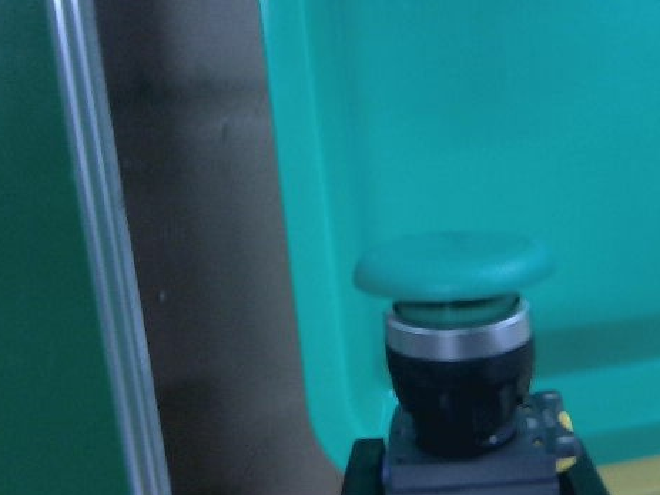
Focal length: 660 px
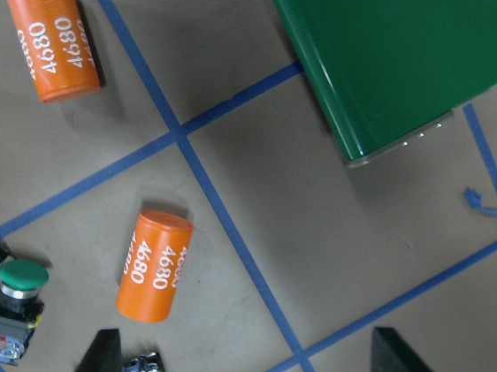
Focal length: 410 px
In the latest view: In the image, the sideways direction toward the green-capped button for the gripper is left.
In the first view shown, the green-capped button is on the right.
